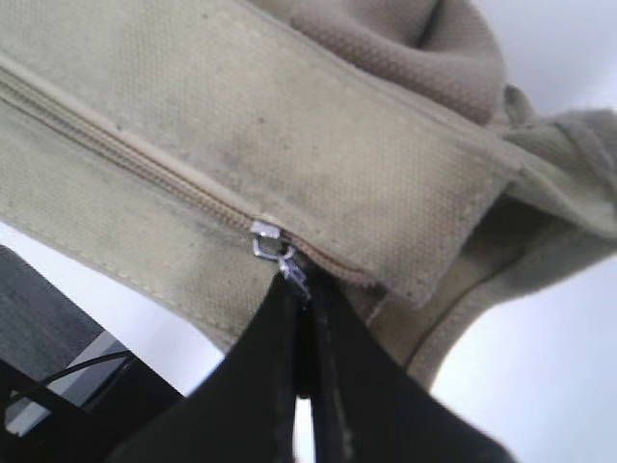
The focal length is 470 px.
| the zipper at pixel (146, 160) depth from viewpoint | 11.7 centimetres |
| measured distance the zipper at pixel (146, 160) to point (274, 109) | 3.5 centimetres |
| point (217, 290) camera range | 13.0 centimetres |
| depth reading for point (5, 310) | 131.4 centimetres |
| point (274, 109) depth | 11.0 centimetres |
| closer to camera (point (161, 340) vs point (313, 171)) | point (313, 171) |
| farther-by point (128, 293) vs point (230, 36) | 24.8 centimetres |
